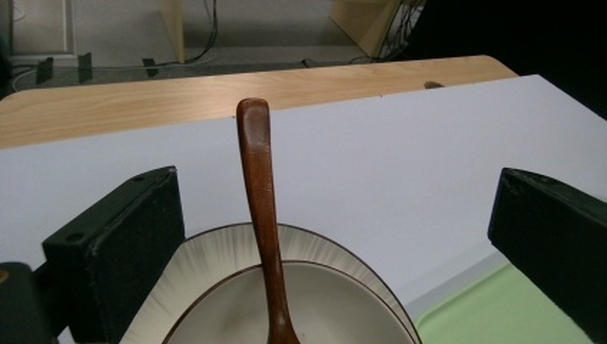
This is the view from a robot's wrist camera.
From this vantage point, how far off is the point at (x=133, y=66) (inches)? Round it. 55 inches
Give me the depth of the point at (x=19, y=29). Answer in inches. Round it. 53 inches
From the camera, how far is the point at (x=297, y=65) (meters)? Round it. 1.73 meters
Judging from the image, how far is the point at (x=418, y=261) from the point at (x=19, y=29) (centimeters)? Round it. 186 centimeters
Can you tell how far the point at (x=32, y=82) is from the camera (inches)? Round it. 46 inches
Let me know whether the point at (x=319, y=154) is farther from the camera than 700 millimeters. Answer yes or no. no
